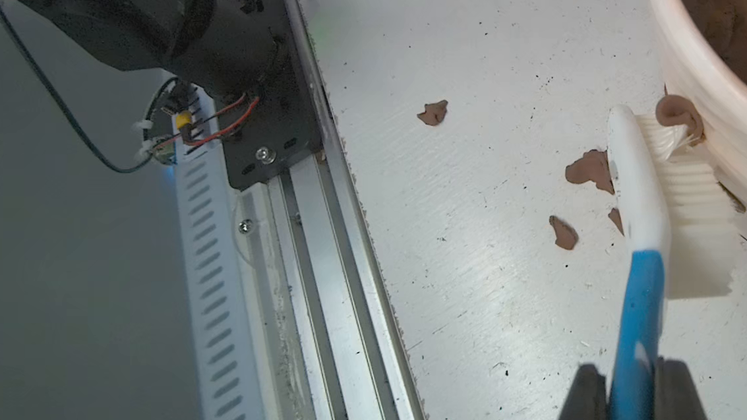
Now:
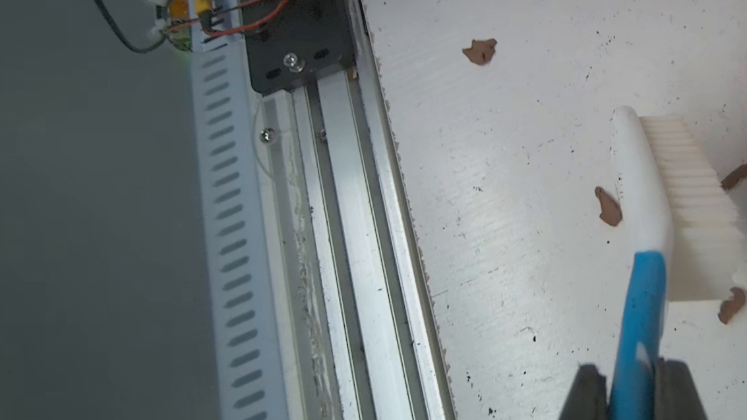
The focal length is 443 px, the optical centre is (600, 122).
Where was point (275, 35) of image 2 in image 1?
[248, 134]
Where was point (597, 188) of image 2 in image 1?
[551, 217]
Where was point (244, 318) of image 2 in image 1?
[232, 405]
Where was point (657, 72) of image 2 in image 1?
[592, 101]
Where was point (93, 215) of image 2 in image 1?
[89, 333]
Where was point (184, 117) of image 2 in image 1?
[170, 224]
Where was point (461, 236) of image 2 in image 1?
[430, 286]
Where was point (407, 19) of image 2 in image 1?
[366, 97]
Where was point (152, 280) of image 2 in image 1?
[145, 385]
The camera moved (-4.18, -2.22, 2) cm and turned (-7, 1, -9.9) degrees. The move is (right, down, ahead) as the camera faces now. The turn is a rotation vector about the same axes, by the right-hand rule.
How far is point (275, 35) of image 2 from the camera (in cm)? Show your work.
Match in image 1: (248, 134)
Lens distortion: small
With the camera's turn undone = (248, 134) rotated by (7, -1, 9.9) degrees = (239, 17)
Parallax in x = 239 - 275 = -36 px
Pixels from centre = 239 - 600 = -361 px
Depth = (focal length * move right - pixels from centre * move ahead) / parallax = (443 * (-4.18) - (-361) * 2) / (-36) = (-1851.74 - (-722)) / (-36) = -1129.74 / (-36) = 31.4 cm
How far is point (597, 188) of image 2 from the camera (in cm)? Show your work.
Match in image 1: (551, 217)
Lens distortion: small
With the camera's turn undone = (551, 217) rotated by (7, -1, 9.9) degrees = (533, 152)
Parallax in x = 533 - 597 = -64 px
Pixels from centre = 533 - 600 = -67 px
Depth = (focal length * move right - pixels from centre * move ahead) / parallax = (443 * (-4.18) - (-67) * 2) / (-64) = (-1851.74 - (-134)) / (-64) = -1717.74 / (-64) = 26.8 cm
